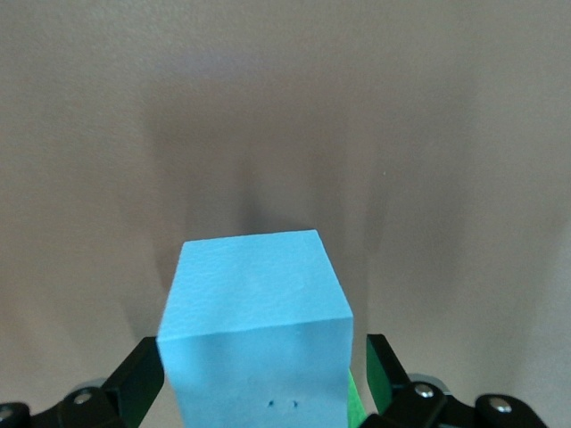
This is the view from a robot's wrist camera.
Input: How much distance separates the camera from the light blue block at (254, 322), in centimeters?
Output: The light blue block at (254, 322) is at a depth of 10.0 cm.
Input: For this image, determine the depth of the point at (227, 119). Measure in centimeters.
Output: Seen from the camera, the point at (227, 119) lies at a depth of 13.2 cm.
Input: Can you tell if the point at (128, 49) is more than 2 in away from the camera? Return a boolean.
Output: True
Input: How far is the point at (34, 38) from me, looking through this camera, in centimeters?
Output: The depth of the point at (34, 38) is 11.6 cm.
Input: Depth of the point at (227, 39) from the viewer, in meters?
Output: From where the picture was taken, the point at (227, 39) is about 0.121 m away.
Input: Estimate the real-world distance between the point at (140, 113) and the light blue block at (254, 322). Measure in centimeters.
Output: The light blue block at (254, 322) lies at a distance from the point at (140, 113) of about 8.7 cm.
